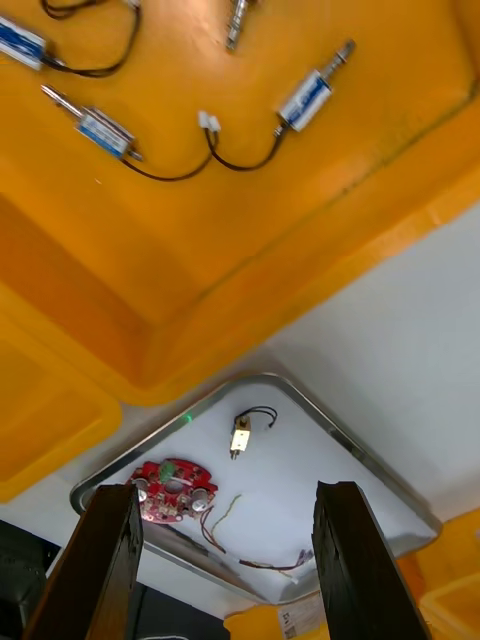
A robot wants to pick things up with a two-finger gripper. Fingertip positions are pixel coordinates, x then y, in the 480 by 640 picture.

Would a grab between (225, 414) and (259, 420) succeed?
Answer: Yes

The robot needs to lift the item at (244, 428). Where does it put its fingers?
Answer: [[218, 431], [255, 436]]

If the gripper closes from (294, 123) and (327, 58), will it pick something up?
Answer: No

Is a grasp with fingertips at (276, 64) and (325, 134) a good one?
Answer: Yes

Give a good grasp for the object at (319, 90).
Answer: [[288, 67], [330, 115]]

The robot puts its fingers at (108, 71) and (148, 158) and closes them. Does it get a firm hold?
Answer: No

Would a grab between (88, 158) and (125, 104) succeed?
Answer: Yes

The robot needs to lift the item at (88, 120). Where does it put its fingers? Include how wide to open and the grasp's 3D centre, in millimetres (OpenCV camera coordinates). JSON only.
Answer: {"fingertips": [[91, 157], [122, 105]], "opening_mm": 36, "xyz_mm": [-73, -105, 230]}

